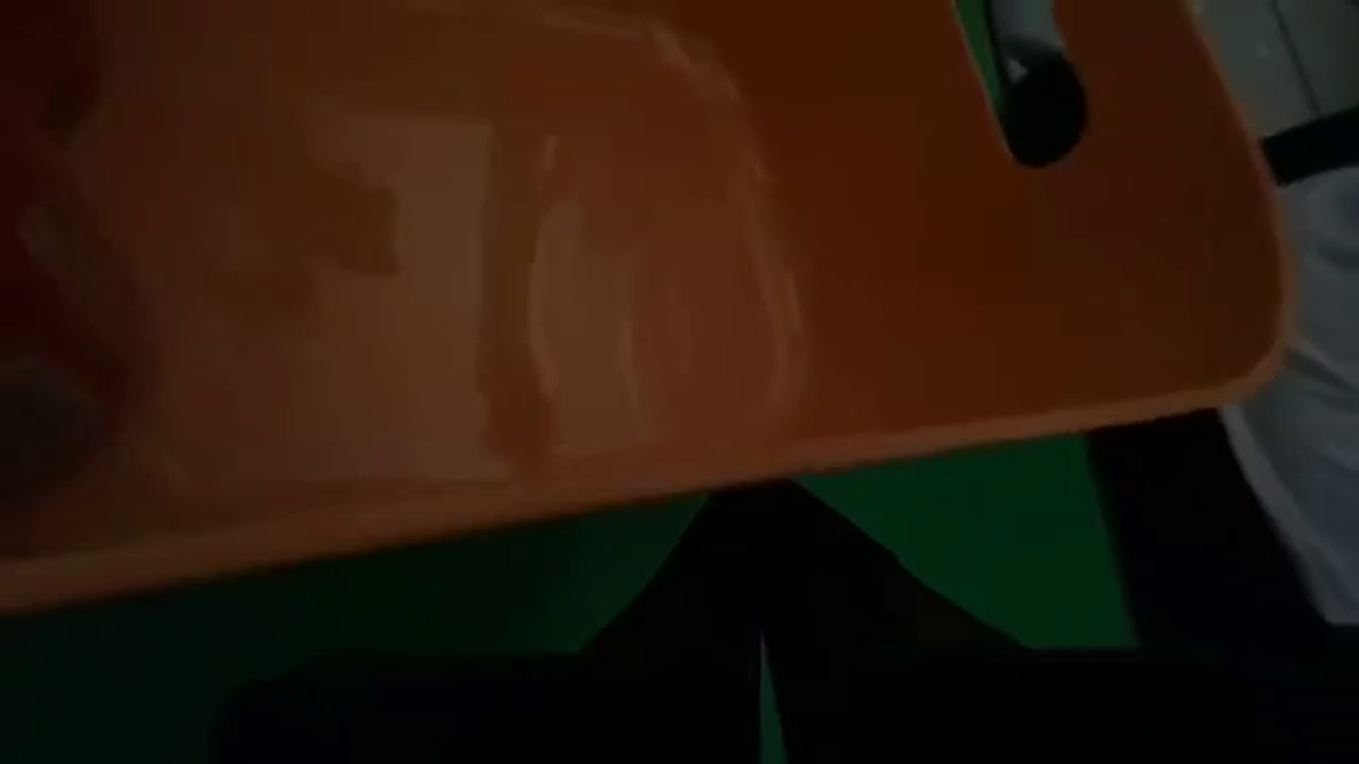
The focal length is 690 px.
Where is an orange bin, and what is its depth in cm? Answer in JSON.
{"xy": [555, 255], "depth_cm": 19.4}
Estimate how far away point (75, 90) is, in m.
0.15
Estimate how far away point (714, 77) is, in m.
0.23
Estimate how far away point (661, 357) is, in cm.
19.9
